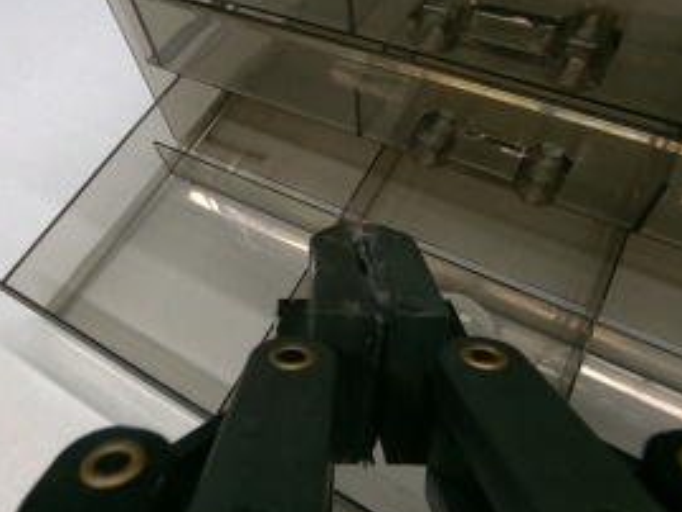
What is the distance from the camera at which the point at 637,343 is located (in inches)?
6.02

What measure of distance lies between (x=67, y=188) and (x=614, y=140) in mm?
183

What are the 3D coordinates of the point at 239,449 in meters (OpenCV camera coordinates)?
(-0.010, 0.019, 0.055)

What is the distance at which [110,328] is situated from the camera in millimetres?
170

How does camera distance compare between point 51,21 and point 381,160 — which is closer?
point 381,160

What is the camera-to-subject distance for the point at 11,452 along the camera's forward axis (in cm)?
15.3

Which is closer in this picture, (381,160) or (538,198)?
(538,198)

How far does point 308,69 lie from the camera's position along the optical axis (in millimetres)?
139

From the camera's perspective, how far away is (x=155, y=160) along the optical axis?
202mm

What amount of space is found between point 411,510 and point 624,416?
0.06m

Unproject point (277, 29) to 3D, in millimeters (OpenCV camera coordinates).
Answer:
(-16, -56, 133)

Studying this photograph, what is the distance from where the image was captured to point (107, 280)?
0.18 metres

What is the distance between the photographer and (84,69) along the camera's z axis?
0.24 metres

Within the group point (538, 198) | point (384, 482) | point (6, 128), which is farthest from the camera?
point (6, 128)

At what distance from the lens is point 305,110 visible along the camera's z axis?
0.15 metres

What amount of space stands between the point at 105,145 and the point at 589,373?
0.19 metres

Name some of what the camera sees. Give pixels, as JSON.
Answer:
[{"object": "clear handle", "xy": [503, 21]}]

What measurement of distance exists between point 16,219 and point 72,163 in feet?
0.10
